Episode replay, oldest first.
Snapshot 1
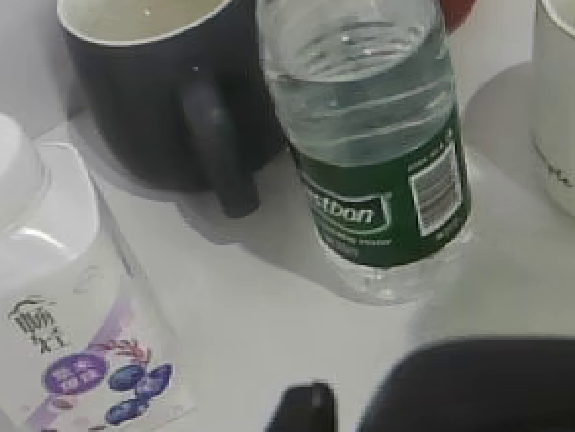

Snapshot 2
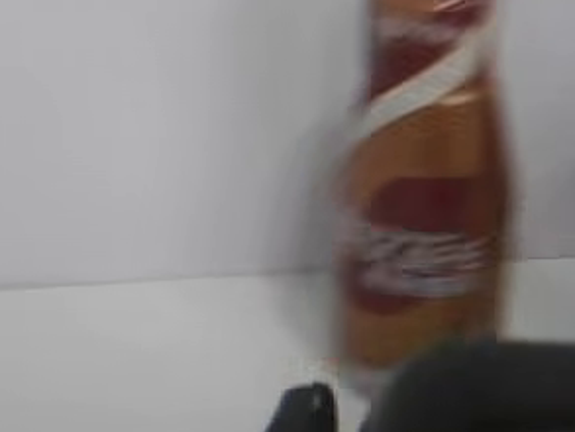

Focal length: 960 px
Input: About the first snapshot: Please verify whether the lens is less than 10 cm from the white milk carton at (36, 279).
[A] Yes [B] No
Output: [B]
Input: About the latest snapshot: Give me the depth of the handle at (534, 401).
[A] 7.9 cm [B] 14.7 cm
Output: [A]
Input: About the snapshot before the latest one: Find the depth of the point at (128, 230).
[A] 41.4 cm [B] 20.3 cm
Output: [A]
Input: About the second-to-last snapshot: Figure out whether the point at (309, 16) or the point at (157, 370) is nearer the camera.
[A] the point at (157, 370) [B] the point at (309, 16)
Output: [B]
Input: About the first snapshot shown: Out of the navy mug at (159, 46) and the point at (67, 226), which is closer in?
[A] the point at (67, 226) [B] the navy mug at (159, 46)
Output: [A]
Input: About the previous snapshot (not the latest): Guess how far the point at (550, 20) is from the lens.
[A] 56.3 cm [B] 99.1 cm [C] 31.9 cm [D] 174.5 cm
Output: [C]
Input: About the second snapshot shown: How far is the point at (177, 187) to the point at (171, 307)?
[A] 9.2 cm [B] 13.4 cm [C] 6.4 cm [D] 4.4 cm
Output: [D]
